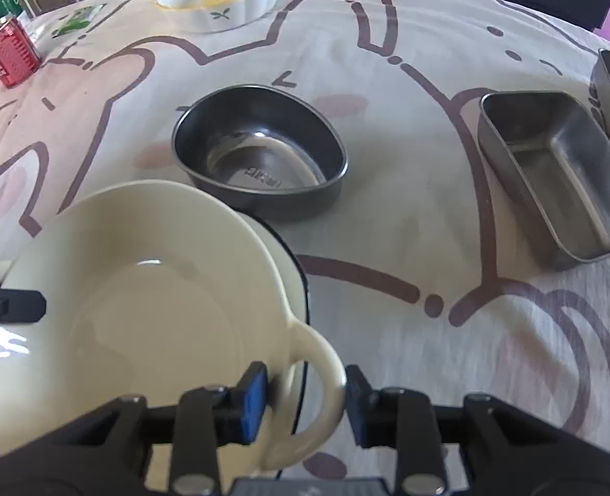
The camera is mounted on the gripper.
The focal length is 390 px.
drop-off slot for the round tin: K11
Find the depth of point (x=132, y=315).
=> I'd estimate 18.3 cm.
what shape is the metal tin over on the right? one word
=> Rectangular
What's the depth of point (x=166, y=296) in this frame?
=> It's about 18.4 cm away.
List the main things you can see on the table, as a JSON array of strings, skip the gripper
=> ["cream bowl with handle", "dark-rimmed dish", "round metal tin", "rectangular metal tin", "red can", "white bowl with yellow rim", "patterned tablecloth"]
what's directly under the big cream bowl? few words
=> a pale dish with a dark rim
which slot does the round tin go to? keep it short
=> K11
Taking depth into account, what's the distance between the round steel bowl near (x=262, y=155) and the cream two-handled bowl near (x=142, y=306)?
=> It's about 13.7 cm.
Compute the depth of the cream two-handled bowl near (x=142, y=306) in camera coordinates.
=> I'd estimate 18.4 cm.
